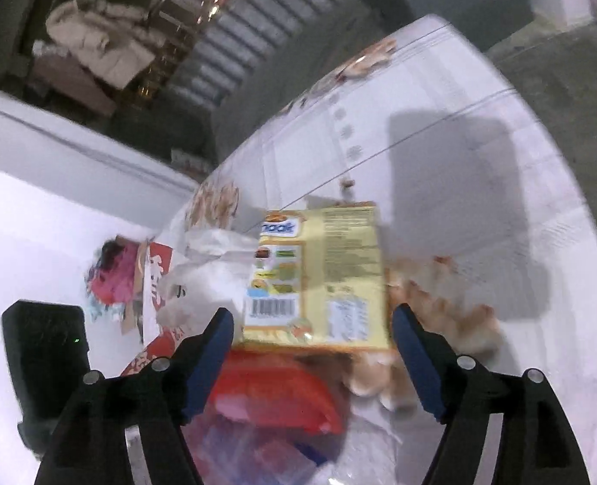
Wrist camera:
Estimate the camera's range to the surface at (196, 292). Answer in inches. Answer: 7.4
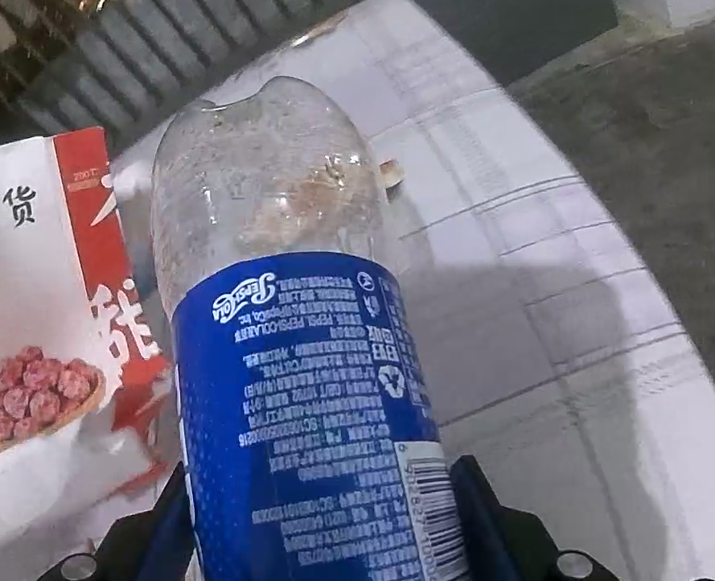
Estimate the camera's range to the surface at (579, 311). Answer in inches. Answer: 7.3
